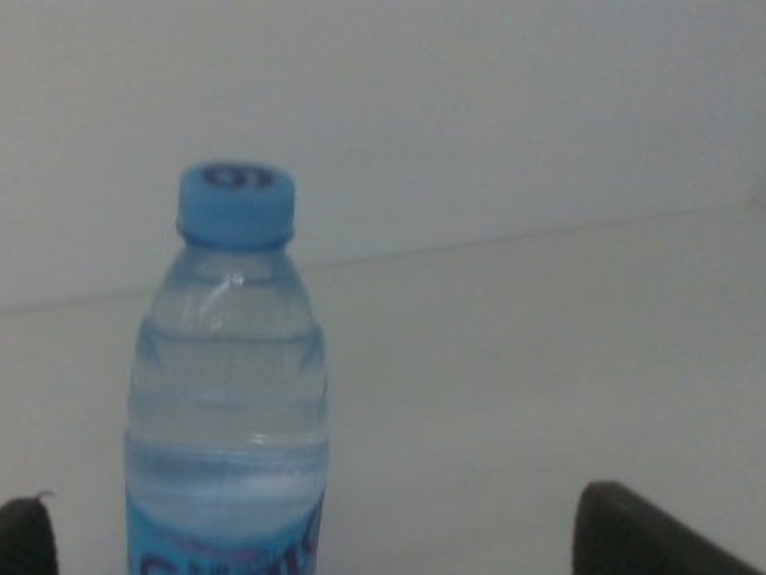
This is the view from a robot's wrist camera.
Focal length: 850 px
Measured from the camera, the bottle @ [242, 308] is 224 millimetres away.
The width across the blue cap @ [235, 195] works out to 22 millimetres.
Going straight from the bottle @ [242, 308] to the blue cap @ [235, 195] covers 32 millimetres.
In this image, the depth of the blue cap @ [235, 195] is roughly 208 millimetres.
